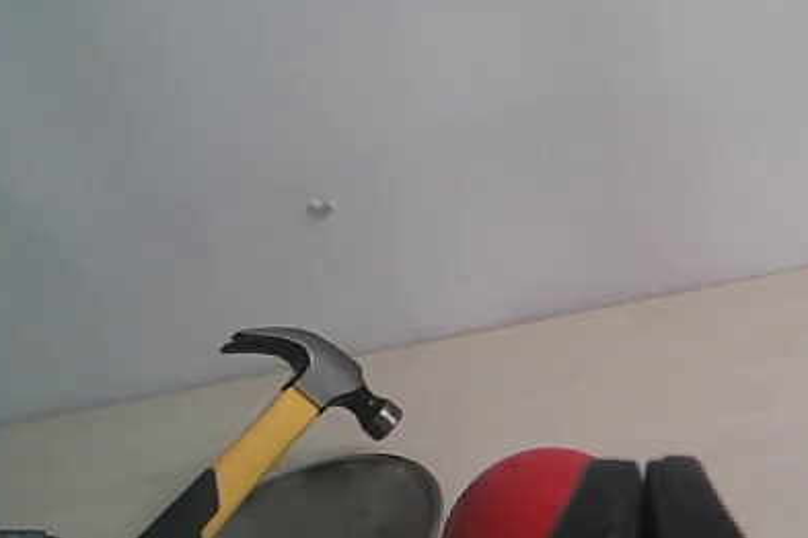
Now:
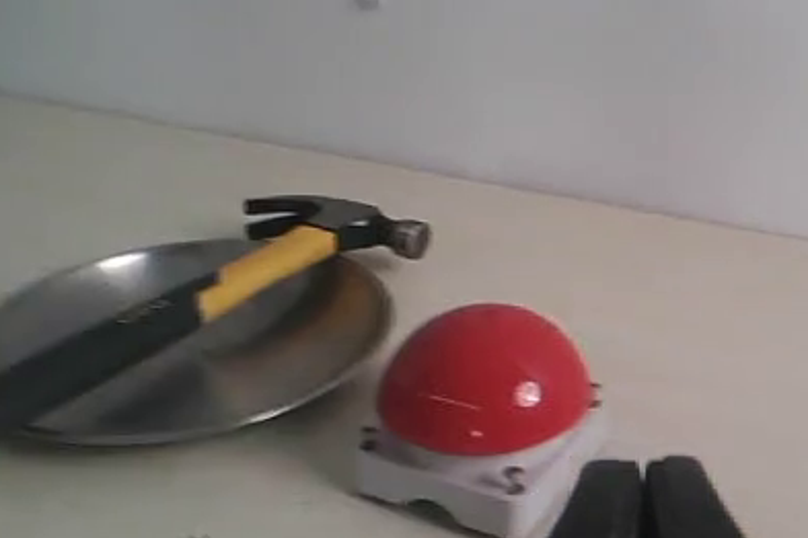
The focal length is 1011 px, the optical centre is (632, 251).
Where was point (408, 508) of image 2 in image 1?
out of view
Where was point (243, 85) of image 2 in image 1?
[242, 329]
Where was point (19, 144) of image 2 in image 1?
[61, 465]
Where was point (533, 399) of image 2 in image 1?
hidden
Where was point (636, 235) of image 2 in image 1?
[647, 325]
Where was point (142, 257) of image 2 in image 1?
hidden
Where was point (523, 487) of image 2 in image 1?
out of view
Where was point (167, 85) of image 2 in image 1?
[175, 356]
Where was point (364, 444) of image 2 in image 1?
out of view
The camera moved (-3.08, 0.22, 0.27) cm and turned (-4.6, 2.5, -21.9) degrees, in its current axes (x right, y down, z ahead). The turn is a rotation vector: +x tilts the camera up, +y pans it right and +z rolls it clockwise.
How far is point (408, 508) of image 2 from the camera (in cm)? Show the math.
Match in image 1: out of view, so can't triangulate
Depth ≈ 42.5 cm
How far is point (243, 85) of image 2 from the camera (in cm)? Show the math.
Match in image 1: (242, 329)
Lens distortion: small
Without the rotation = (242, 329) rotated by (4.6, -2.5, 21.9) degrees = (205, 88)
Parallax in x = 205 - 243 = -38 px
Pixels from centre = 205 - 632 = -427 px
Depth = (focal length * move right - pixels from centre * move ahead) / parallax = (1011 * (-3.08) - (-427) * 0.27) / (-38) = (-3113.88 - (-115.29)) / (-38) = -2998.59 / (-38) = 78.9 cm
